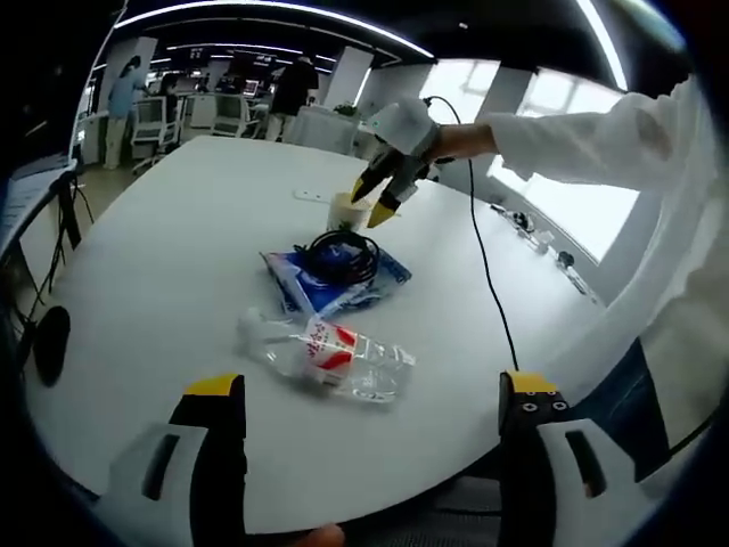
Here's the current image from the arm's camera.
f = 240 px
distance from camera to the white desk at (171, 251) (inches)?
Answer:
~10.4 inches
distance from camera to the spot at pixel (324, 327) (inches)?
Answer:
~8.4 inches
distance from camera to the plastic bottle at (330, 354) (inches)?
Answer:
~7.7 inches
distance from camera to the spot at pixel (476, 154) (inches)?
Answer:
~11.6 inches
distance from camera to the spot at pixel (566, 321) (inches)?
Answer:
~22.2 inches
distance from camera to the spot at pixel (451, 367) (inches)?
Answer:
~11.6 inches
